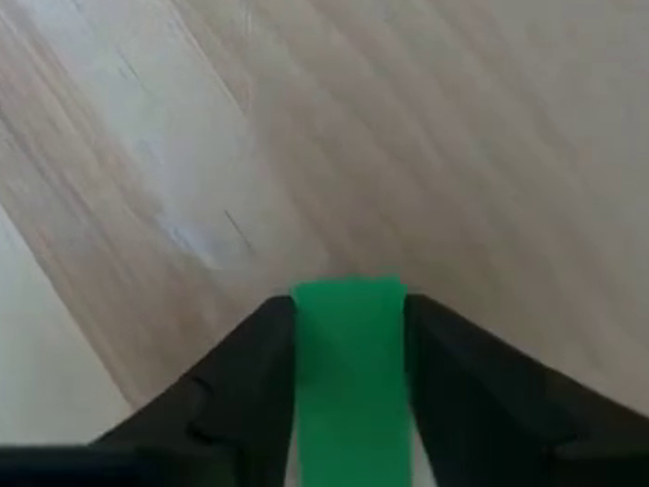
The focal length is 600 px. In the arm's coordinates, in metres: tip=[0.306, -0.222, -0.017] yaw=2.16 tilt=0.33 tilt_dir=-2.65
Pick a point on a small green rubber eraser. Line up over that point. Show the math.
Small green rubber eraser: at (349, 406)
Where the gripper would land: (342, 313)
Offset right in the picture: about -0.001 m
Offset up in the picture: about -0.011 m
Picture right, in the arm's axes = (cos(yaw), sin(yaw)) = (cos(2.16), sin(2.16)) = (-0.556, 0.831)
Picture up, in the arm's axes = (-sin(yaw), cos(yaw)) = (-0.831, -0.556)
Move = offset right * picture right + offset up * picture up = -0.001 * (-0.556, 0.831) + (-0.011) * (-0.831, -0.556) = (0.010, 0.005) m
New position = tip + move = (0.306, -0.222) + (0.010, 0.005) = (0.316, -0.217) m
Distance to move = sqrt(0.010^2 + 0.005^2) = 0.011 m
Lined up before moving (within 0.02 m)? 0.011 < 0.02, so yes
